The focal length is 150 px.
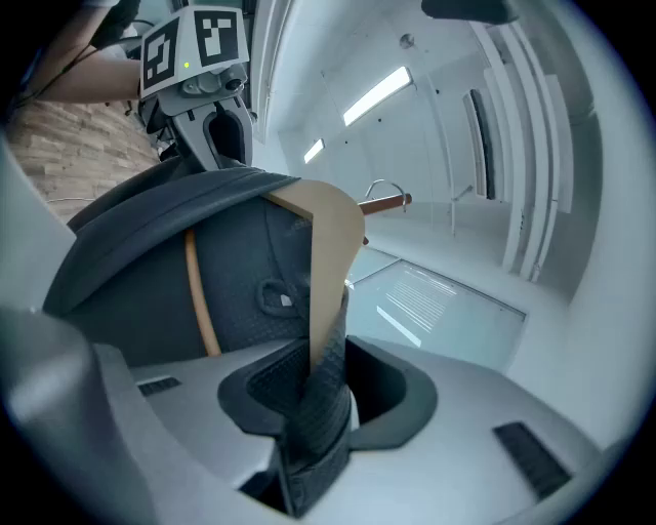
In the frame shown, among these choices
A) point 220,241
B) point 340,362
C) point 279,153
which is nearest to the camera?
point 340,362

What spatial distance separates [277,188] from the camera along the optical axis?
13.3cm

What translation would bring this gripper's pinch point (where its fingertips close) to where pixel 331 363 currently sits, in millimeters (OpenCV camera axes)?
(9, 10, -22)

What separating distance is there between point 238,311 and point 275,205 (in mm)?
97

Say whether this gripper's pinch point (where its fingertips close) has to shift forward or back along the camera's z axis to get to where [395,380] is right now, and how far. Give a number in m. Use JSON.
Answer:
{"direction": "back", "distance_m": 0.050}

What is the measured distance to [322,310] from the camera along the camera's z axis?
0.104 metres

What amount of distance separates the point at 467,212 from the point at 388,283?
976 millimetres

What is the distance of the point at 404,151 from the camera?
50.90 inches

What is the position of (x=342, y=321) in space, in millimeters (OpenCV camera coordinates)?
(10, 41, 102)

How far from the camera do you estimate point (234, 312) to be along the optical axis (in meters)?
0.108

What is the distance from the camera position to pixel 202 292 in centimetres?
11.0

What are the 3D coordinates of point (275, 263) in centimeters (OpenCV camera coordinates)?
(-4.4, 0.1, 12.1)

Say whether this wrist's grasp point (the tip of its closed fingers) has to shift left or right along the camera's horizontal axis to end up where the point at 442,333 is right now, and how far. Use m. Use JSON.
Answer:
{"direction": "right", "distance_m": 0.500}

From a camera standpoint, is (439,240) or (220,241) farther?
(439,240)

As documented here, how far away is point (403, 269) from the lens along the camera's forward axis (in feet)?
3.403

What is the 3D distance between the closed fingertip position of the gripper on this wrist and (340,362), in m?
0.026

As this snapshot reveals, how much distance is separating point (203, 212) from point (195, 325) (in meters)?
0.099

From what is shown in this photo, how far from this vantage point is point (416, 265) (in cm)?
101.4

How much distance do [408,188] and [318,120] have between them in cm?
176.5

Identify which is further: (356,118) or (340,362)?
(356,118)

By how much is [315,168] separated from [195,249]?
3034 millimetres

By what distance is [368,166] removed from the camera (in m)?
1.790

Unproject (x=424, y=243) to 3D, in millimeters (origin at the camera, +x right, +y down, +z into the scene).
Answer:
(822, -152, 1201)

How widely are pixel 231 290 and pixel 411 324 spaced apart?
77.1 centimetres

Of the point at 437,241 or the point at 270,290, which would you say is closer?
the point at 270,290

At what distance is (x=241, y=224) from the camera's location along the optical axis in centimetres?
12.8

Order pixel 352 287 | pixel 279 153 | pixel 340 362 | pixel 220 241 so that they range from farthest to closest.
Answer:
1. pixel 279 153
2. pixel 352 287
3. pixel 220 241
4. pixel 340 362
